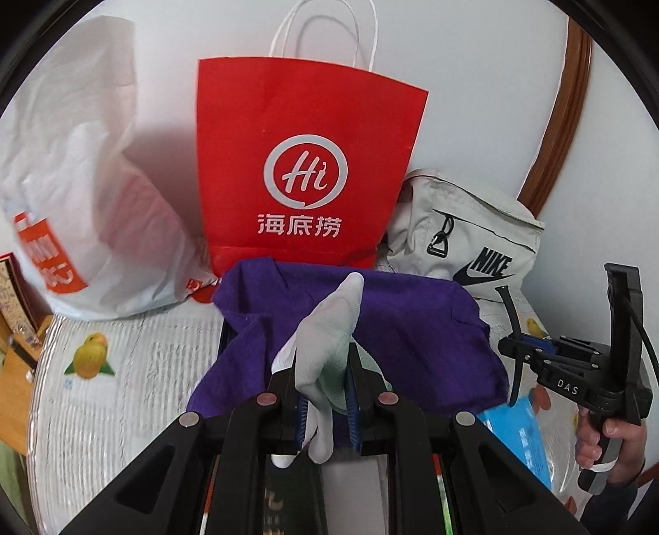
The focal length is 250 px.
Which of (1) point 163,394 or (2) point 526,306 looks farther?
(2) point 526,306

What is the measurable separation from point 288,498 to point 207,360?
0.169 meters

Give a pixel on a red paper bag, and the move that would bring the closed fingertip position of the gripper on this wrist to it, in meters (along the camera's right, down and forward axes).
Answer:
(307,164), offset (-0.018, -0.154, 0.099)

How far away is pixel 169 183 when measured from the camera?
0.985ft

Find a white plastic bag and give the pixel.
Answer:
(78,197)

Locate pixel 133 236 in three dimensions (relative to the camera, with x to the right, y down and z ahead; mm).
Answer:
(-180, -46, 184)

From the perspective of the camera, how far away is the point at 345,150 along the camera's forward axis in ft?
0.733

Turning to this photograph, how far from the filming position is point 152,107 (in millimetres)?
214

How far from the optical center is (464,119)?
33.5 centimetres

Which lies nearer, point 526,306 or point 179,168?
point 179,168

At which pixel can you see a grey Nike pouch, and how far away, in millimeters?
(470, 242), 334 millimeters

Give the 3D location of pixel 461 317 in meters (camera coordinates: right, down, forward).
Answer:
(0.200, 0.046, 0.331)

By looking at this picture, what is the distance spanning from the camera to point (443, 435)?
0.060 meters

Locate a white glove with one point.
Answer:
(329,333)

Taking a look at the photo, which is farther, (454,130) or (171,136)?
(454,130)

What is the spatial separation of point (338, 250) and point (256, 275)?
107 millimetres

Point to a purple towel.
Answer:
(415, 329)

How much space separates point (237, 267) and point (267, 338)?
0.094 metres

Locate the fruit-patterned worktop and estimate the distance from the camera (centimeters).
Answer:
(123,395), 18.4 centimeters

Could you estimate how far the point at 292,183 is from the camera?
9.53 inches

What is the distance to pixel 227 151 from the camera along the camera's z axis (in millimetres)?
205

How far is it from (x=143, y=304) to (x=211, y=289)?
3.78 inches

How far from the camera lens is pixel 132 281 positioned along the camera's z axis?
0.204m
